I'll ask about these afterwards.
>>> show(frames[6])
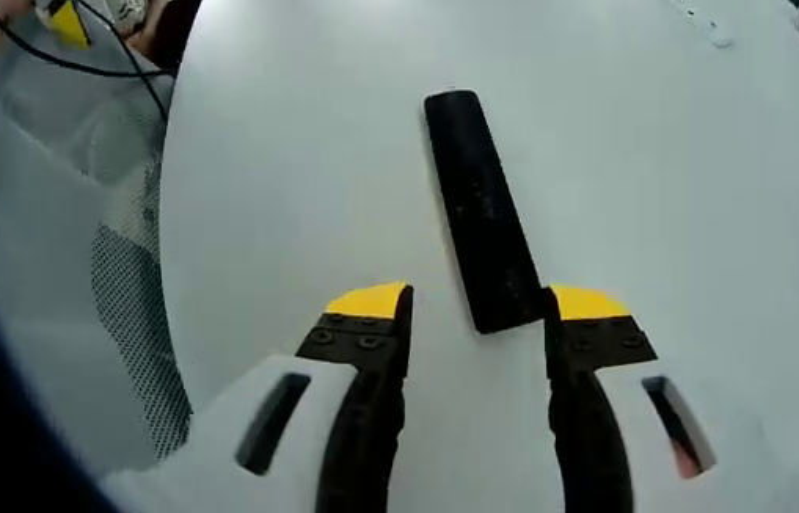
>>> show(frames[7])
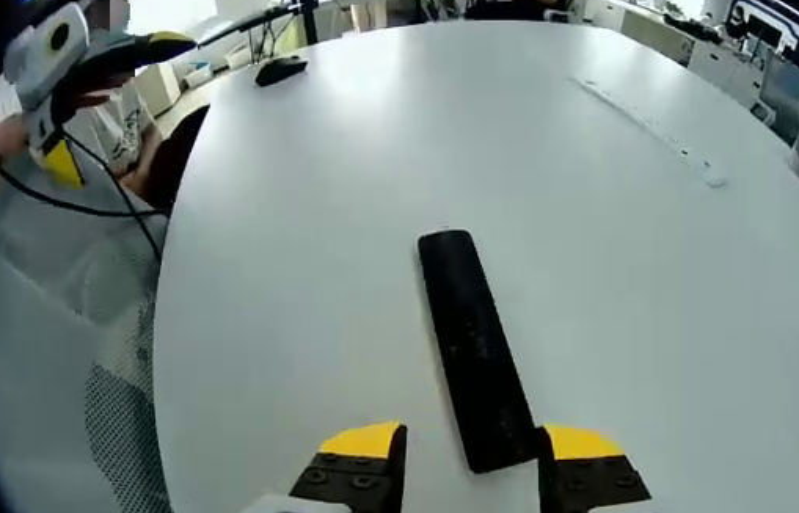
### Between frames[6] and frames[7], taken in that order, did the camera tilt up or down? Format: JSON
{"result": "up"}

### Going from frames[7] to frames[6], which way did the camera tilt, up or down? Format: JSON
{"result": "down"}

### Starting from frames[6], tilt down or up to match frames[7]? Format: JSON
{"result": "up"}

